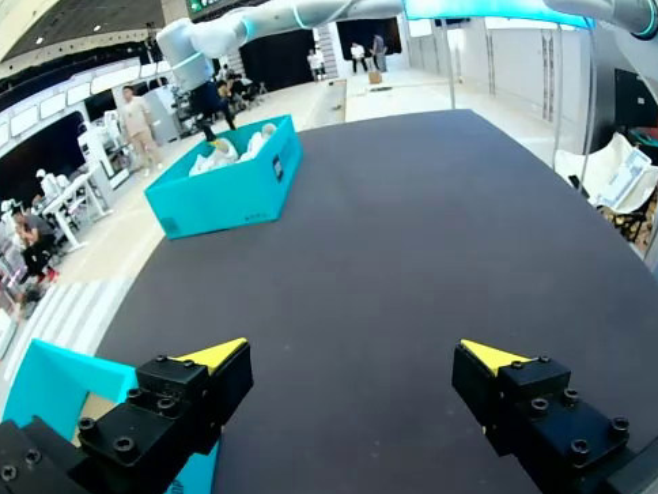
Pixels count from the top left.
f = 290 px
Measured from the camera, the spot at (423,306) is 0.341 m away.
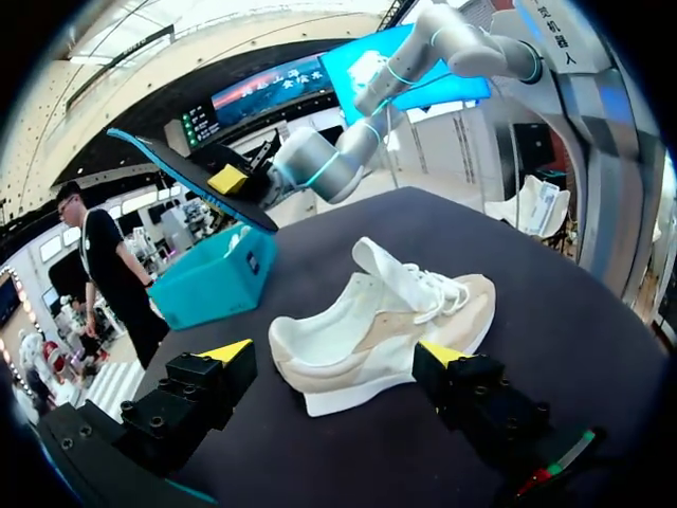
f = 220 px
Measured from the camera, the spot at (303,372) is 0.194 m away.
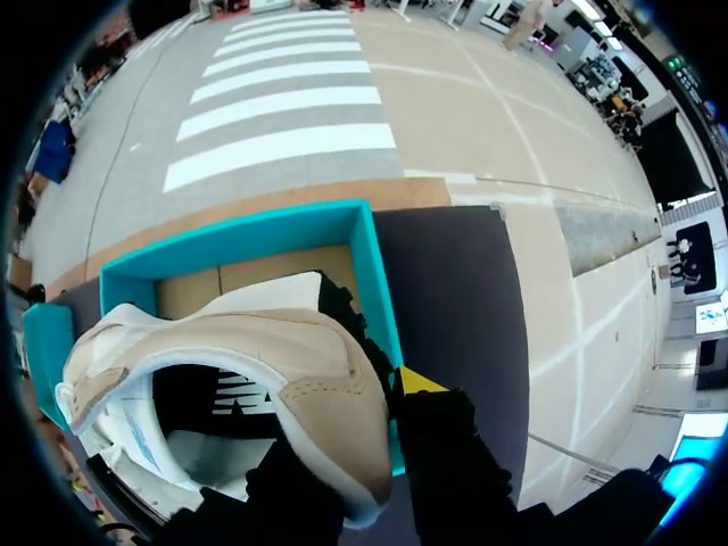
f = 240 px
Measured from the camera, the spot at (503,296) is 0.419 m away.
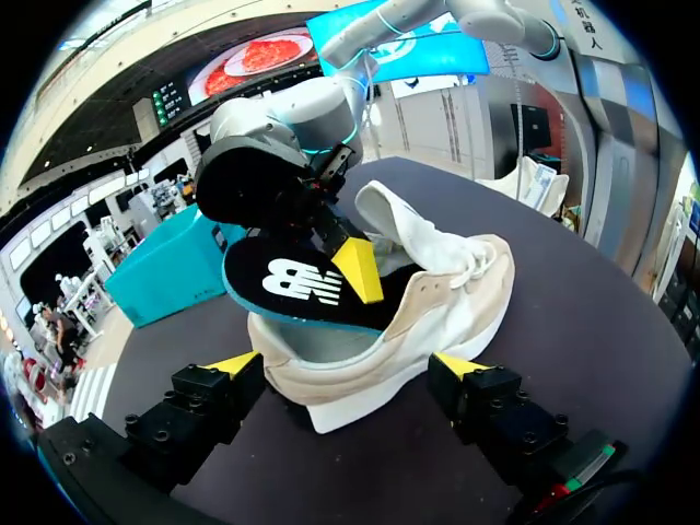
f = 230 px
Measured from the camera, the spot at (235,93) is 4.976 m away.
